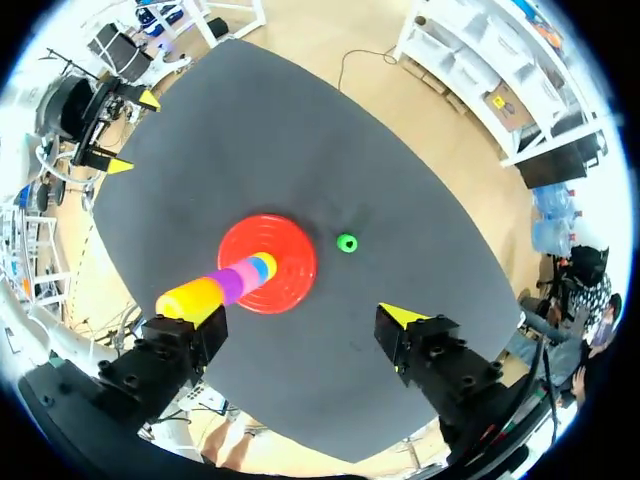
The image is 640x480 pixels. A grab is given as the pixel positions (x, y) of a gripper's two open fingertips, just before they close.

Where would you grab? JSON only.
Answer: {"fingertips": [[333, 242], [359, 242]]}

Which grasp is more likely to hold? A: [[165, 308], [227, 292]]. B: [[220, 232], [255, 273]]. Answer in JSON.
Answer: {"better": "A", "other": "slips"}

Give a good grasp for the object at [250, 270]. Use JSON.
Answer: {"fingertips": [[174, 267], [216, 320]]}

